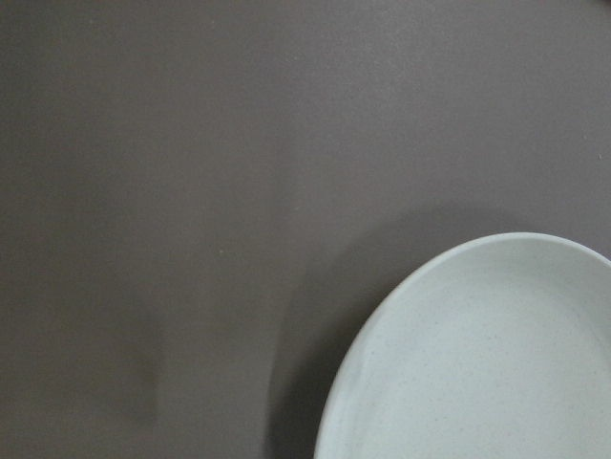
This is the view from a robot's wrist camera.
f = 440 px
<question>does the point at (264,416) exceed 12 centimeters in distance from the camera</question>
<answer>Yep</answer>
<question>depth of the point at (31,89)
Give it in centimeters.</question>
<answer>Estimated at 16.9 centimeters.</answer>
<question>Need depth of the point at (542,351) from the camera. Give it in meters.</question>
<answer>0.225 meters, roughly.</answer>
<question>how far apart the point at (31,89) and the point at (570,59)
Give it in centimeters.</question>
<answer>My estimate is 26.7 centimeters.</answer>
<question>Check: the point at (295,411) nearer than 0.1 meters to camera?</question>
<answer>Nope</answer>
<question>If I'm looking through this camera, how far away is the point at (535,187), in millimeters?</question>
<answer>It's roughly 234 millimeters from the lens.</answer>
